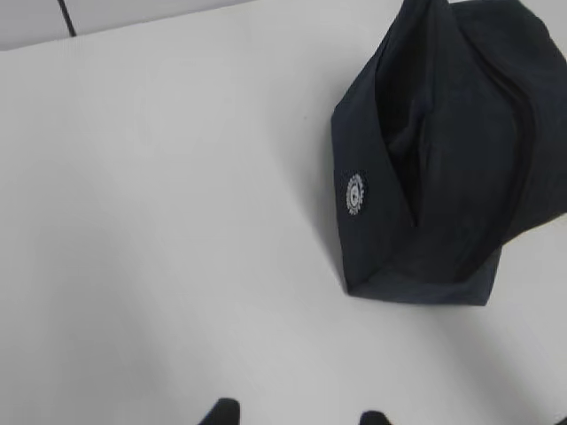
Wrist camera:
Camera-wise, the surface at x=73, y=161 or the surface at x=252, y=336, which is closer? surface at x=252, y=336
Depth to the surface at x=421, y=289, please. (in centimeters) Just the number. 33.2
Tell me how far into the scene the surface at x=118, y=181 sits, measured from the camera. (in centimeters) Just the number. 41.7
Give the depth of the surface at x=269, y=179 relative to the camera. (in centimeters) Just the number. 43.8
